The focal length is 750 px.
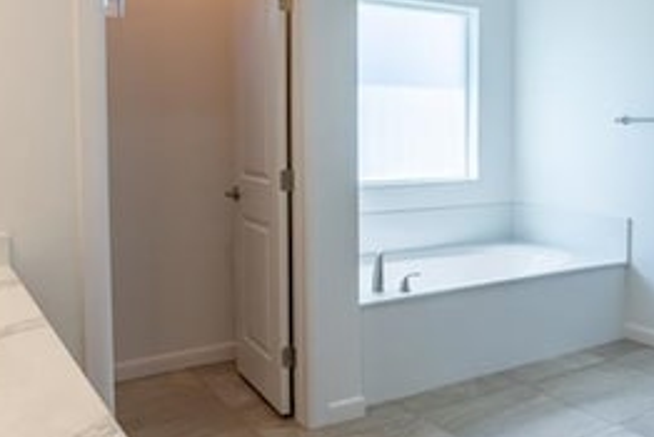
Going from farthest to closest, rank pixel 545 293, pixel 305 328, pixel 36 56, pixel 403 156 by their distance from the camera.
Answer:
pixel 403 156, pixel 545 293, pixel 305 328, pixel 36 56

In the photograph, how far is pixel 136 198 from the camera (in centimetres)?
404

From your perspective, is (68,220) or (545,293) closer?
(68,220)

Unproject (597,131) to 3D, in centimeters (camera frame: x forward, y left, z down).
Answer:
(430, -164, -53)

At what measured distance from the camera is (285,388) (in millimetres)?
3386

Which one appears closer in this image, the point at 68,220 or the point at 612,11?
the point at 68,220

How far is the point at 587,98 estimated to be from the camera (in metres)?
4.35

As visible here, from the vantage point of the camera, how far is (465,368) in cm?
371

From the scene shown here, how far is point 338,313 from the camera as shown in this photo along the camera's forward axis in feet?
10.7

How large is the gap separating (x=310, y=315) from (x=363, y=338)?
0.34 m

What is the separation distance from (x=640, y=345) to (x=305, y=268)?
2.11 metres

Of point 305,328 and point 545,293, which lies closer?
point 305,328

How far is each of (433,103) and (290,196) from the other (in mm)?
1863

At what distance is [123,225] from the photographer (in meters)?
4.03

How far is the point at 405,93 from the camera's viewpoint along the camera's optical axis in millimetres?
4714

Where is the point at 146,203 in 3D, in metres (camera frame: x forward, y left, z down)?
(4.05, 0.85, -0.09)

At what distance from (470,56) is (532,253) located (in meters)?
1.37

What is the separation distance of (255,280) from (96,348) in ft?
3.35

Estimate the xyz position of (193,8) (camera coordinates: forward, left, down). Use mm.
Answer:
(4045, 648, -1082)

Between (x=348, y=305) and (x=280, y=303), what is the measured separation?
0.29 m

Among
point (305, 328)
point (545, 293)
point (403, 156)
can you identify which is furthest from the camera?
point (403, 156)

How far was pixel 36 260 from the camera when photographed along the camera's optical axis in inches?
107

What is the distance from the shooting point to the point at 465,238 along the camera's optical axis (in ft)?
16.1
